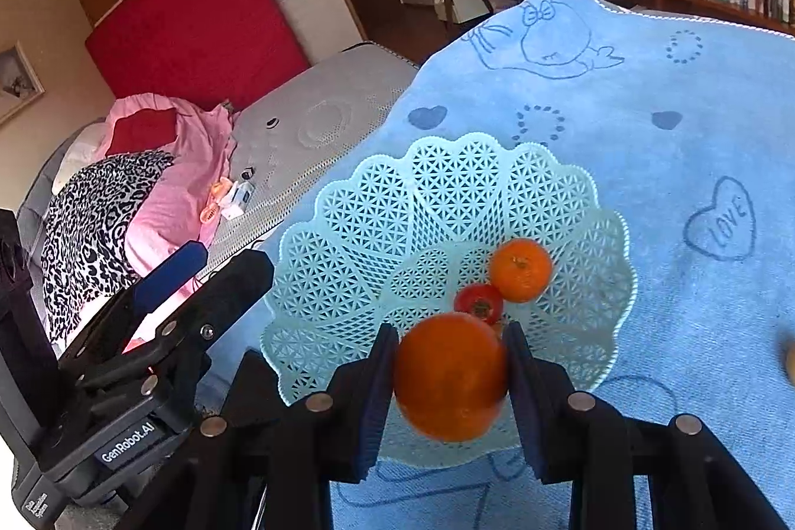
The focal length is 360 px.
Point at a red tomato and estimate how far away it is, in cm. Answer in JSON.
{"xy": [480, 302], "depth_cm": 20.4}
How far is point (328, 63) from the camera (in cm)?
209.9
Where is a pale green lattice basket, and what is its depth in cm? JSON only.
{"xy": [429, 204], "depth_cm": 27.4}
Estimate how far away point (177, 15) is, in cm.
190.0
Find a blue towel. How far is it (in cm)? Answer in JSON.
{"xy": [719, 99], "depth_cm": 27.6}
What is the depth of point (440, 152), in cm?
26.4
